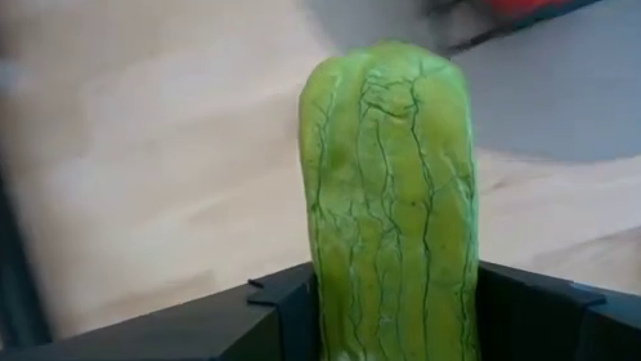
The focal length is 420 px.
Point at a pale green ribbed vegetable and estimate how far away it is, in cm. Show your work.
Location: (389, 168)
Edges: (312, 249), (475, 238)
Span in pixels = sqrt((475 - 312)^2 + (249 - 238)^2) = 163 px
Actual span ≈ 3.4 cm
Depth = focal length * actual span / span in pixels = 420 * 3.4 / 163 = 8.8 cm
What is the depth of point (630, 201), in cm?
26.2
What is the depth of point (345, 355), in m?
0.088
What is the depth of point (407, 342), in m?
0.086
